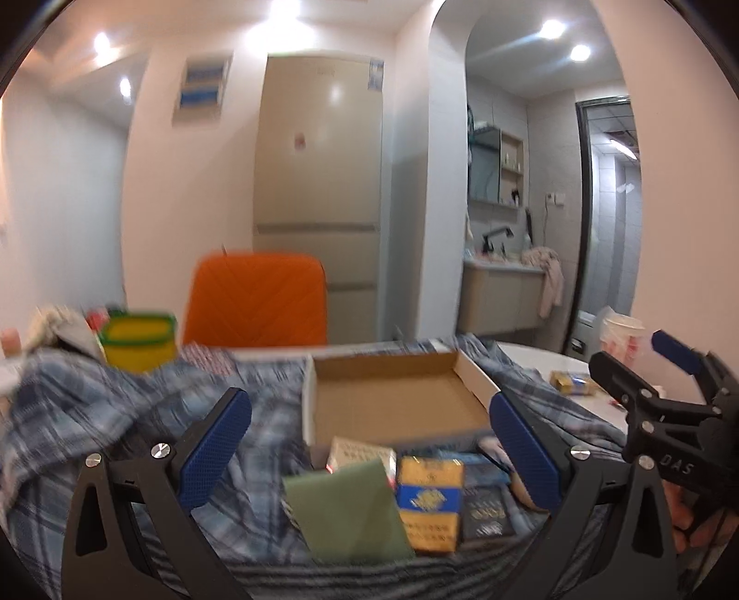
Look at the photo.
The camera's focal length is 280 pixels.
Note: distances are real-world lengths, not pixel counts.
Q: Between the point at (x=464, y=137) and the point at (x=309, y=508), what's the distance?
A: Around 1.57 m
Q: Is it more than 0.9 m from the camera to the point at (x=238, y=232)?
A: Yes
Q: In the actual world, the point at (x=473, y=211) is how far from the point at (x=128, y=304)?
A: Around 2.38 m
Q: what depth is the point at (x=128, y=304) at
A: Around 1.30 m
